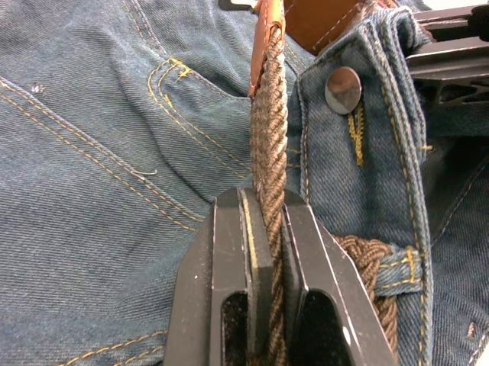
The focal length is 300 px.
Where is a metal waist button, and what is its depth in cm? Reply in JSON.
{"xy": [342, 89], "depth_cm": 10.1}
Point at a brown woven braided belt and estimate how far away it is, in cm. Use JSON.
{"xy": [268, 137], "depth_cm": 7.7}
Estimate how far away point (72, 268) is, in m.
0.120
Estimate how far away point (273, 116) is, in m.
0.076
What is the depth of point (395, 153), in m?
0.090
